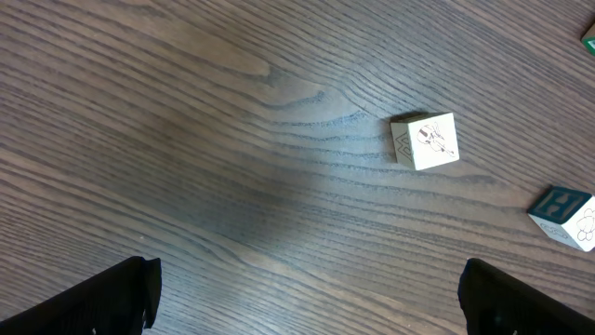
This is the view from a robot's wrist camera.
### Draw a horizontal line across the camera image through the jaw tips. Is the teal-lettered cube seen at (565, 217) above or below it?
The teal-lettered cube seen at (565, 217) appears above the jaw tips in the camera image.

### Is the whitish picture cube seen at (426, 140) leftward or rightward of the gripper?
I'm going with right.

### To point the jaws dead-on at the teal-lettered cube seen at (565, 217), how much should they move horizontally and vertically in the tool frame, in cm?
The alignment correction needed for the teal-lettered cube seen at (565, 217) in the end effector's frame is 18.9 centimetres right and 5.2 centimetres down.

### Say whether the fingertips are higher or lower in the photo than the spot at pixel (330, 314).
The fingertips are higher in the photo.

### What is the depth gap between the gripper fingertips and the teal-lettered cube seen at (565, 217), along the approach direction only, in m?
Estimated 0.104 metres.

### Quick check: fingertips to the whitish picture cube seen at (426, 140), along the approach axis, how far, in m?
0.107 metres ahead.

